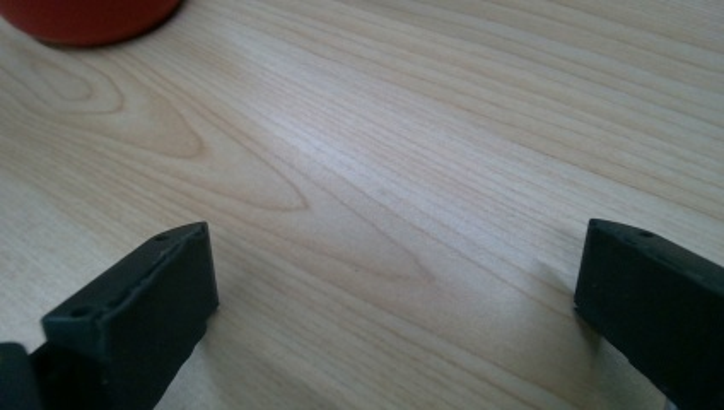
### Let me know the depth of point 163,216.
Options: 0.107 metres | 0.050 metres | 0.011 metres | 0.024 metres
0.107 metres

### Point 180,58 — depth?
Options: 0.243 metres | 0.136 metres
0.136 metres

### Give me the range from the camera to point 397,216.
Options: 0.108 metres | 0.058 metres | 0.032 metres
0.108 metres

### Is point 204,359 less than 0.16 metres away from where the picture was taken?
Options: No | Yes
Yes

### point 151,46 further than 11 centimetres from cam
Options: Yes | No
Yes

